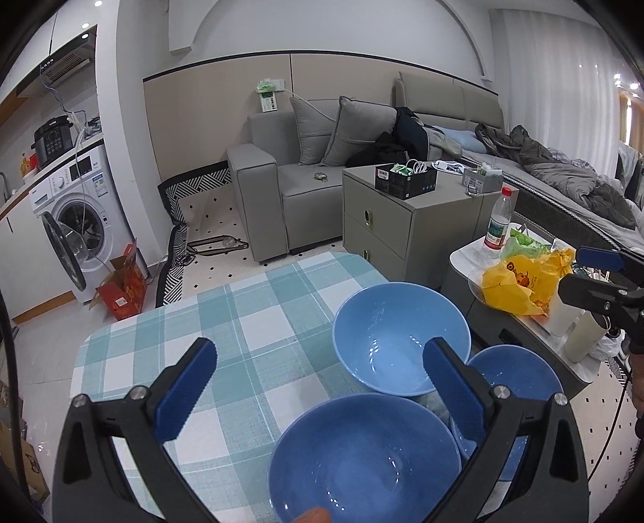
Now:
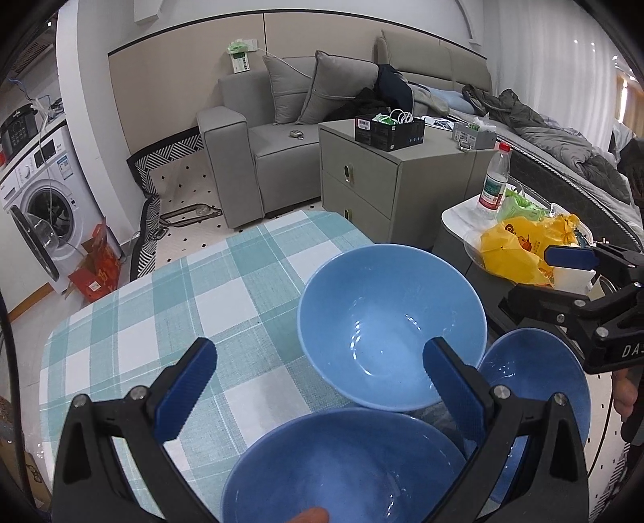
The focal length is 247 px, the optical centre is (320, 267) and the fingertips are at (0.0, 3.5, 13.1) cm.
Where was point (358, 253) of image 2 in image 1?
[377, 289]
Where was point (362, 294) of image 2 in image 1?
[379, 320]
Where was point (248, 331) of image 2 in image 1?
[286, 346]
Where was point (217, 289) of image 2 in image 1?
[259, 312]
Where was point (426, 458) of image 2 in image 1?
[431, 445]
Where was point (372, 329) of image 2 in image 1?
[386, 347]
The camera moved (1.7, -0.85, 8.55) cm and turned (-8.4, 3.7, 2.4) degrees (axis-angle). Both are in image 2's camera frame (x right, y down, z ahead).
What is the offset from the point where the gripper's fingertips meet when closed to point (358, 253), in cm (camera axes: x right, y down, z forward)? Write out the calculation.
In image 1: (377, 289)
Lens distortion: small
With the camera's turn undone = (377, 289) rotated by (8.4, -3.7, -2.4) degrees = (360, 251)
Shift in x = 360 - 358 = 2 px, too small to triangulate
Estimated depth ≈ 25.3 cm
Right of the camera = (x - centre x) · depth / focal length = (358 - 320) · 25.3 / 247 = 3.9 cm
Down from the camera = (y - centre y) · depth / focal length = (253 - 267) · 25.3 / 247 = -1.4 cm
From the fingertips = (right, down, depth) - fingertips = (3.9, -1.4, 25.3) - (0.0, 3.5, 13.1) = (3.9, -4.9, 12.2) cm
Would the fingertips close on that exact spot? no
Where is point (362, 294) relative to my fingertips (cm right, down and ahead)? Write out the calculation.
In image 1: (379, 320)
Lens distortion: too large to triangulate
Estimated depth ≈ 26.6 cm
Right of the camera ≈ 4.7 cm
Down from the camera ≈ 2.9 cm
From the fingertips = (right, down, depth) - fingertips = (4.7, 2.9, 26.6) - (0.0, 3.5, 13.1) = (4.7, -0.6, 13.5) cm
Would the fingertips close on that exact spot? no
